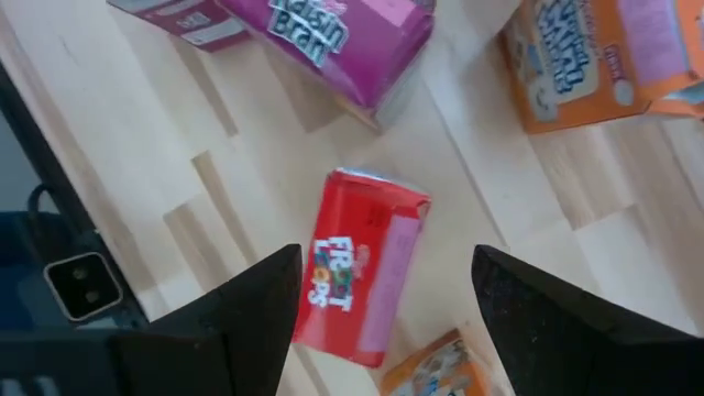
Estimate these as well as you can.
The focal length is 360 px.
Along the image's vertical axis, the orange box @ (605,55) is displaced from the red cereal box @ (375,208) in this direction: up.
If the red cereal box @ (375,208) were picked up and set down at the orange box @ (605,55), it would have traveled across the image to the right.
